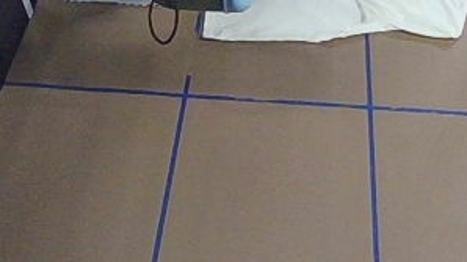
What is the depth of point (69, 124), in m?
1.213
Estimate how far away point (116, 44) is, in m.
1.340
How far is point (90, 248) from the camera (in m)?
1.056
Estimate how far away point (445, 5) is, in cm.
141.1
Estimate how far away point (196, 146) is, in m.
1.182
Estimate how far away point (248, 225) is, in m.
1.084
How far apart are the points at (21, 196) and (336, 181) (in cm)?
61.0
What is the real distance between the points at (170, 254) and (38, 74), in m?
0.531
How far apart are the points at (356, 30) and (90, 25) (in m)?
0.629
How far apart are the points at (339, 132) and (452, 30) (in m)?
0.405
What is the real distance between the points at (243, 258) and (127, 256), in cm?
21.0
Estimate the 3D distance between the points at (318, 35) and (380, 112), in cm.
24.3
